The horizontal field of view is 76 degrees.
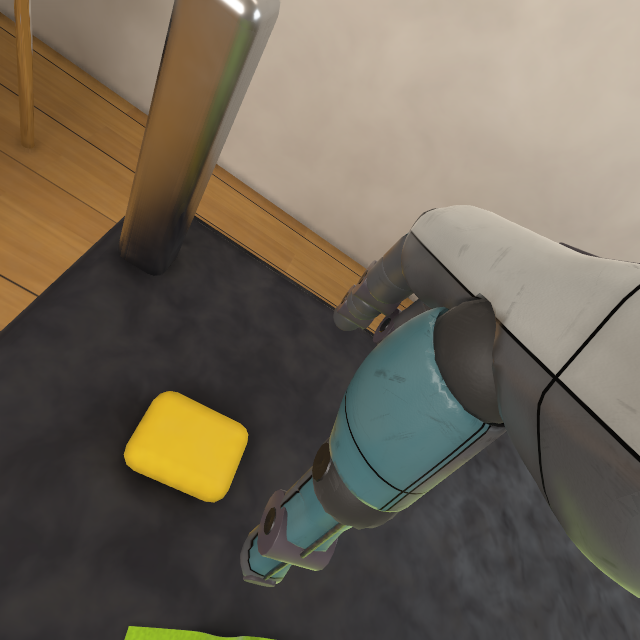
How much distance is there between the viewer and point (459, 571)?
0.436 metres

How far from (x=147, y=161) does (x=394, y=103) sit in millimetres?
1263

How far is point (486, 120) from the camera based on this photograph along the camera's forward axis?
1.314 meters

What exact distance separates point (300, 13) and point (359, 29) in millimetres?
190

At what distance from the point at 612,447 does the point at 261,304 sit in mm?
424

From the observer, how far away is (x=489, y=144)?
4.471ft

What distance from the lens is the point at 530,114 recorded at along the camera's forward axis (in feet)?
4.155

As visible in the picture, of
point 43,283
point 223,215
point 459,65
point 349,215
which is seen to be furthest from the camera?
point 349,215

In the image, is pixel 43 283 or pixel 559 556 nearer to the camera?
pixel 559 556

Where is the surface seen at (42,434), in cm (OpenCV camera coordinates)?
(-20.9, 8.6, 30.7)

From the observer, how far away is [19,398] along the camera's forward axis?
31.0 centimetres

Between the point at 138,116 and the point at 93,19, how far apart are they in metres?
0.321

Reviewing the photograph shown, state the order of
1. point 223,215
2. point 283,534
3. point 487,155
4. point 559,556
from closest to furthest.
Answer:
1. point 283,534
2. point 559,556
3. point 487,155
4. point 223,215

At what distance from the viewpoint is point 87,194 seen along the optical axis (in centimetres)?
134.4

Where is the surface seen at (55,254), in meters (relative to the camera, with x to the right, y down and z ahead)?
(-0.779, -0.193, 1.198)

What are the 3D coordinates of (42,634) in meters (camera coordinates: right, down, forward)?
(-0.176, 0.200, 0.258)

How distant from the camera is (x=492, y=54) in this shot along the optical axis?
118.5cm

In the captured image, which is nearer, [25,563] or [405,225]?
[25,563]

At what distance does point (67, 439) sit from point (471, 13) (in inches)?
54.91

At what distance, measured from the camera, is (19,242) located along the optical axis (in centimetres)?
116.1

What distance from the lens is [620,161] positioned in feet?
4.229

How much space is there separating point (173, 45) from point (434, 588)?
1.675ft

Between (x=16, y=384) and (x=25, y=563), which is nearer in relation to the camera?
(x=25, y=563)
